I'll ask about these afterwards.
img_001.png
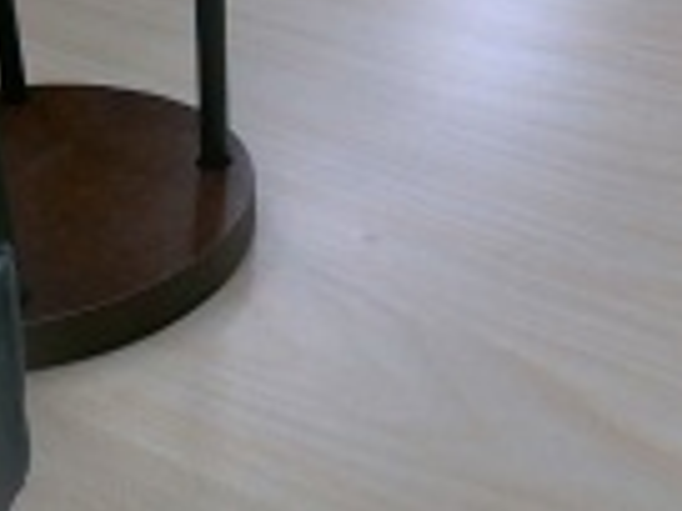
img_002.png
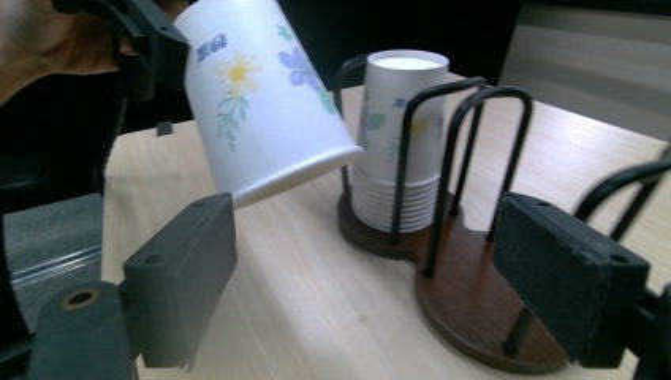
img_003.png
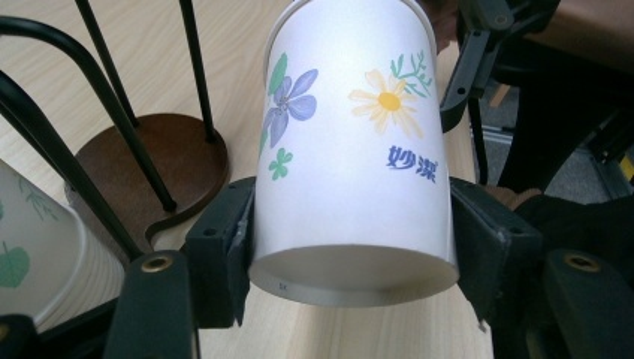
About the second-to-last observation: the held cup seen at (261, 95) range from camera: 131 millimeters.
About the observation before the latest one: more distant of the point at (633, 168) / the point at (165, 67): The point at (165, 67).
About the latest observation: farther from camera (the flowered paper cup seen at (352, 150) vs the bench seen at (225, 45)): The bench.
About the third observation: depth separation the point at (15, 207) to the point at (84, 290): 29 millimeters.
